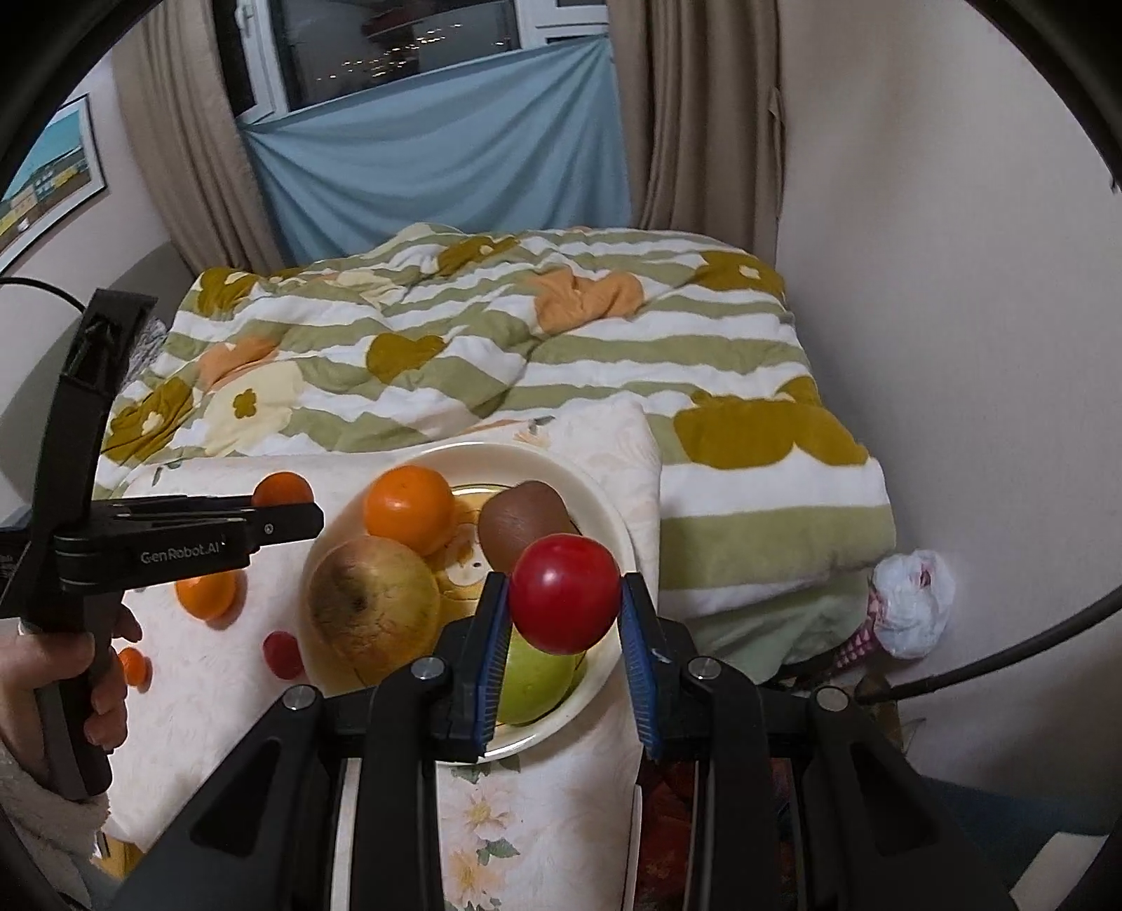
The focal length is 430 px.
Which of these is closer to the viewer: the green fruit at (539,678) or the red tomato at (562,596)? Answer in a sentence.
Between the green fruit at (539,678) and the red tomato at (562,596), the one closer to the camera is the red tomato.

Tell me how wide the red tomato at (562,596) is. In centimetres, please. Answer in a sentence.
For the red tomato at (562,596), the width is 2.9 cm.

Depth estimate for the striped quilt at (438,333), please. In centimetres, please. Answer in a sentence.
The range from the camera to the striped quilt at (438,333) is 78.3 cm.

